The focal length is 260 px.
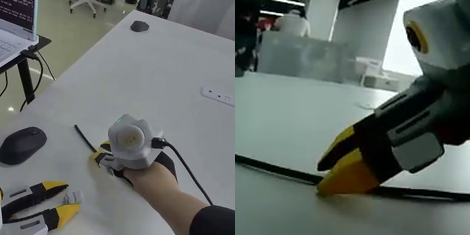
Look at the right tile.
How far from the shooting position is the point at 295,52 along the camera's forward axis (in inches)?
48.83

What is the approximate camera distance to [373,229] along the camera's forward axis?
0.170 metres

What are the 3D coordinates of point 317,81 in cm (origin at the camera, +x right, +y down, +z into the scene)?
(-17.2, -17.6, 122.9)

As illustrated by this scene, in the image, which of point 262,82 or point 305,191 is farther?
point 262,82

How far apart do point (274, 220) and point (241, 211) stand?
0.083ft

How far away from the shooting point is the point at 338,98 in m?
0.780

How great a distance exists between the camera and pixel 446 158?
14.72 inches

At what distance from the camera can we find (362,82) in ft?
13.083

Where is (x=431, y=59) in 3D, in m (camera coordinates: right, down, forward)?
(0.056, -0.044, 0.178)

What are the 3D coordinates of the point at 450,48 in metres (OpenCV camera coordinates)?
(0.063, -0.047, 0.157)

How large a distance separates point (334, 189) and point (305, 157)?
0.301 ft

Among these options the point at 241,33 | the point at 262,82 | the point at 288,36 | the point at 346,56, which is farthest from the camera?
the point at 241,33

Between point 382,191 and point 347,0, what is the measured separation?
704.6cm

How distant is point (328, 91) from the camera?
0.929 m

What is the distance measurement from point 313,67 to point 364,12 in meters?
5.284

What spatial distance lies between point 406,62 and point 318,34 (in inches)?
107.11

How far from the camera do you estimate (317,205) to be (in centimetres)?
19.0

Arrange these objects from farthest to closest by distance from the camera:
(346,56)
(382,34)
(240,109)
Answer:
(382,34) > (346,56) > (240,109)

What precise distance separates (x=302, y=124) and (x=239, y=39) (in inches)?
89.81

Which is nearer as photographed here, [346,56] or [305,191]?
[305,191]

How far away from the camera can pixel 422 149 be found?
6.76 inches

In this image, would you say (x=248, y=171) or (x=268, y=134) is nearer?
(x=248, y=171)

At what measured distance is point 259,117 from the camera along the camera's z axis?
1.334 feet
